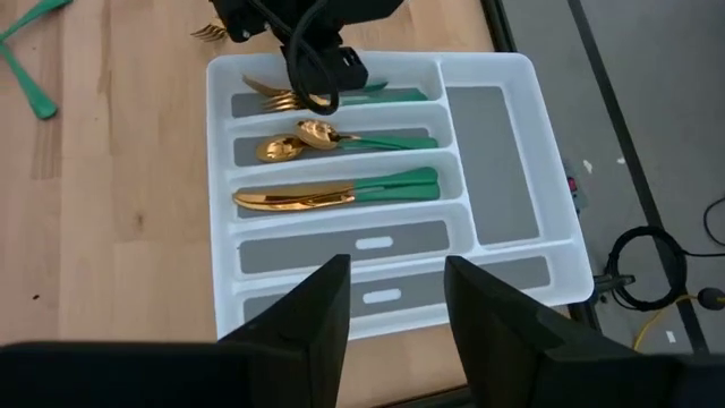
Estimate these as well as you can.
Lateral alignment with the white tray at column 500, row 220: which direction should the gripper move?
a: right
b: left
a
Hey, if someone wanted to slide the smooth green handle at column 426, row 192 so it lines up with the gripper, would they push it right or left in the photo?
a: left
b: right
a
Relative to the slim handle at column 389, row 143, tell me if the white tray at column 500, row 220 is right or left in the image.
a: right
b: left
a
